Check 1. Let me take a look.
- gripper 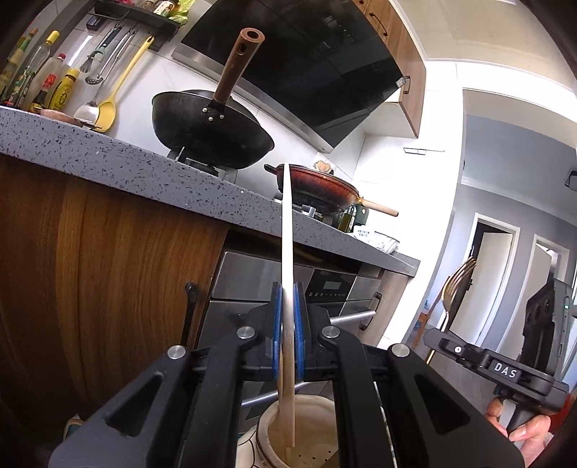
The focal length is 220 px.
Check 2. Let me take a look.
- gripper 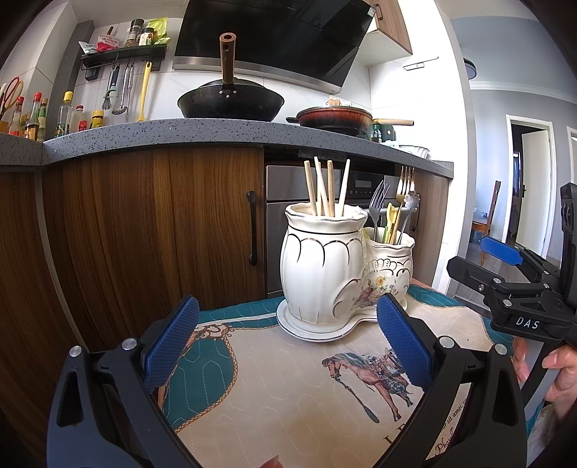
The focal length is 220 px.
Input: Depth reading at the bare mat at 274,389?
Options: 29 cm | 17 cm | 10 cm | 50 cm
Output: 17 cm
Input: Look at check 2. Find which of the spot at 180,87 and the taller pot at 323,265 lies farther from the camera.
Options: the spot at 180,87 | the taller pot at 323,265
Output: the spot at 180,87
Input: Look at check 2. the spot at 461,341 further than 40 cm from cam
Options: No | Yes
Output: No
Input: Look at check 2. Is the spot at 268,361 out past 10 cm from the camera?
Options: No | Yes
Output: Yes
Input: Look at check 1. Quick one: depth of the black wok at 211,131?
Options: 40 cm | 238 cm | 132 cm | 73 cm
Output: 40 cm
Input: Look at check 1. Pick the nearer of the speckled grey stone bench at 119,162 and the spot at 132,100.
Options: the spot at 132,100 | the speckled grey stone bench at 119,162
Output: the speckled grey stone bench at 119,162
